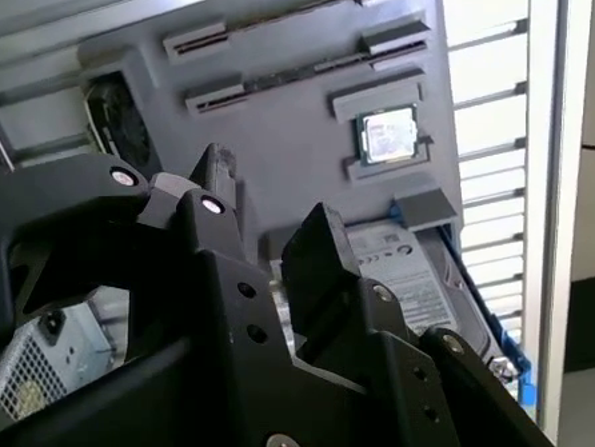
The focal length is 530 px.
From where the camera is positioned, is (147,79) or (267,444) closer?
(267,444)

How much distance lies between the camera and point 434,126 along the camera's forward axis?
353 millimetres

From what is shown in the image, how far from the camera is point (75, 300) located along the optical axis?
0.320 feet

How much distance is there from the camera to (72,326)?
15.75 inches

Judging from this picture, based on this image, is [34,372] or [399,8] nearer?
[399,8]

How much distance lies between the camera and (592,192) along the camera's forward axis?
4.302 feet

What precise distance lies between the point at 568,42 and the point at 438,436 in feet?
1.064

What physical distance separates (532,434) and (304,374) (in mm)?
45

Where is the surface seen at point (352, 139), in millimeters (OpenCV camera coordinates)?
(36, -56, 353)

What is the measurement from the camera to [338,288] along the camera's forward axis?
127mm

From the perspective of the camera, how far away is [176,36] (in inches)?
11.30

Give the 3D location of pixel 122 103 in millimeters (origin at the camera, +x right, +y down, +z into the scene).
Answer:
(-96, -65, 279)

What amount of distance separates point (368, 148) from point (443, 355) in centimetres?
24.3

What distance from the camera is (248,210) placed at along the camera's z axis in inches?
14.40

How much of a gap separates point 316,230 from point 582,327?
1.580 m

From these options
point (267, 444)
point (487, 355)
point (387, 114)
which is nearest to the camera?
point (267, 444)

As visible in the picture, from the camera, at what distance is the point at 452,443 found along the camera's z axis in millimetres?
83
